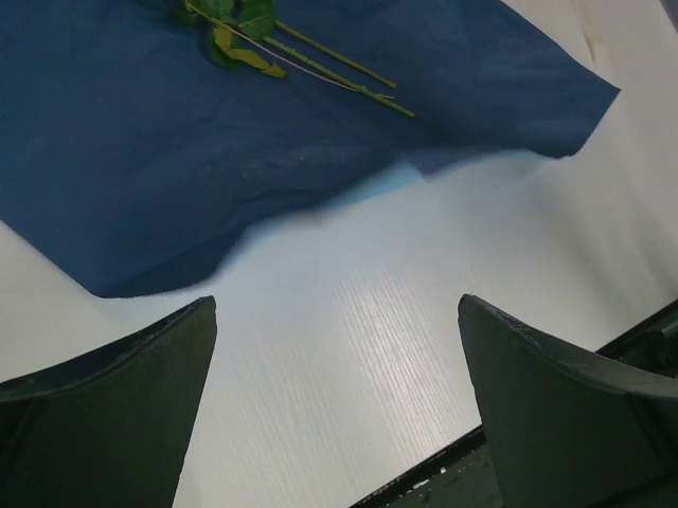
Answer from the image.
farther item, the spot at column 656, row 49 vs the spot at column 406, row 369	the spot at column 656, row 49
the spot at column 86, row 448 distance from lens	74 mm
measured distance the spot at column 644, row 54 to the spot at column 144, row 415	729 mm
